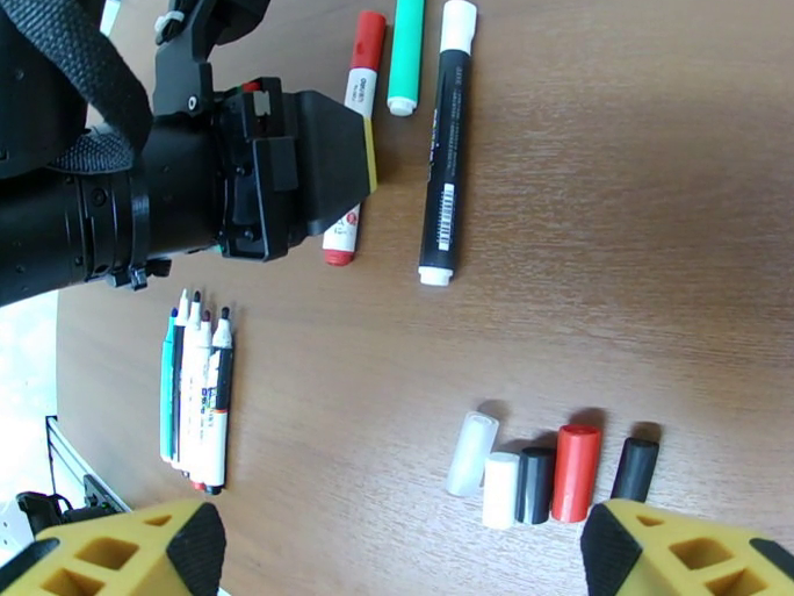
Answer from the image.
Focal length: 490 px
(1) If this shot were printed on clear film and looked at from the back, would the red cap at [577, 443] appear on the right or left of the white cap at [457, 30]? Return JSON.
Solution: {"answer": "left"}
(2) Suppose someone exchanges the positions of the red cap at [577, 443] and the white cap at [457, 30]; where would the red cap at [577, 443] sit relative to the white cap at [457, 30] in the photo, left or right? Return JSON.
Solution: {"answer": "left"}
